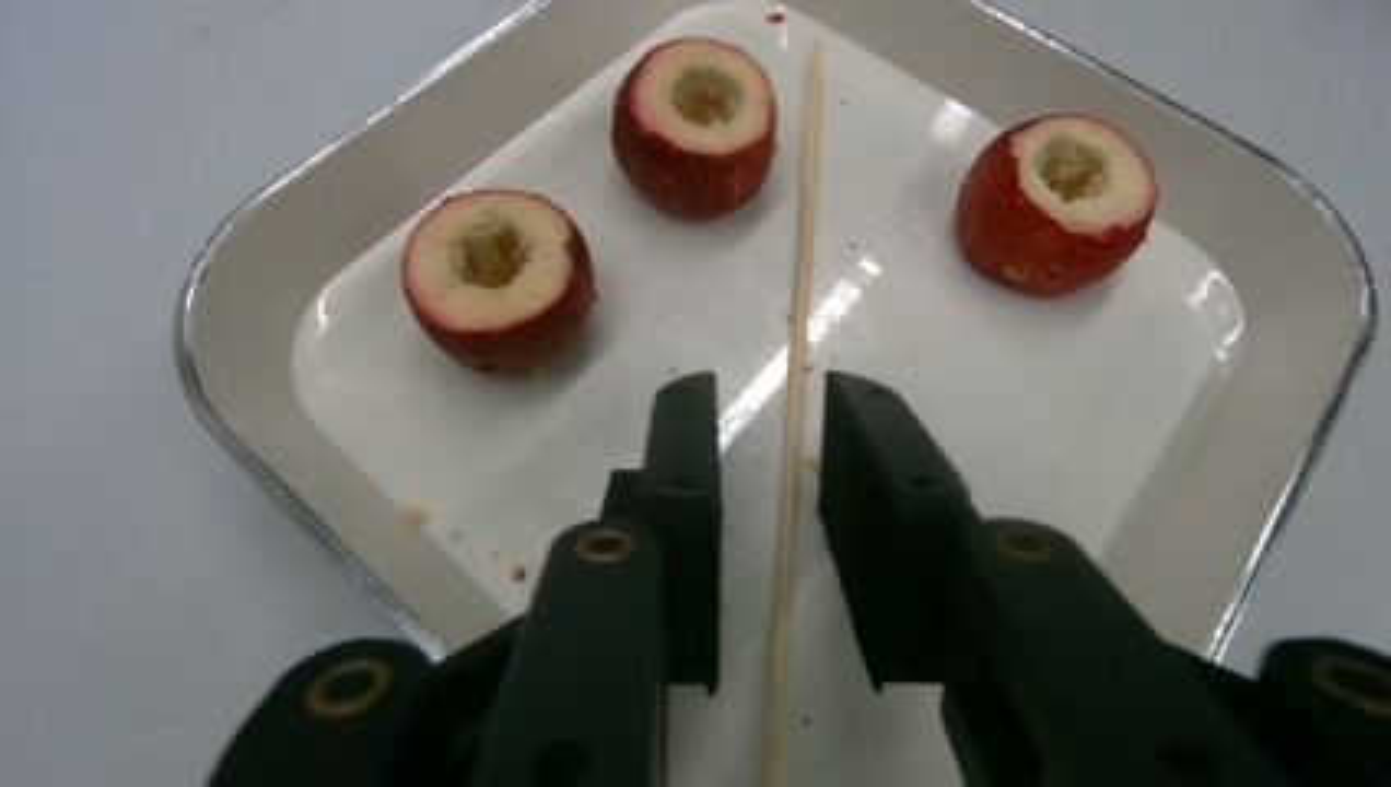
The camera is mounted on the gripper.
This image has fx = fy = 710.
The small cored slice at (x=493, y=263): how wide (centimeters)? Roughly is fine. 3 cm.
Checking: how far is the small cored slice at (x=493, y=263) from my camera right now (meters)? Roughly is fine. 0.12 m.
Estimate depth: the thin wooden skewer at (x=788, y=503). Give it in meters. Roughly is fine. 0.11 m.
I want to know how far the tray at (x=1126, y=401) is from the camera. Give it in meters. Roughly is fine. 0.12 m.
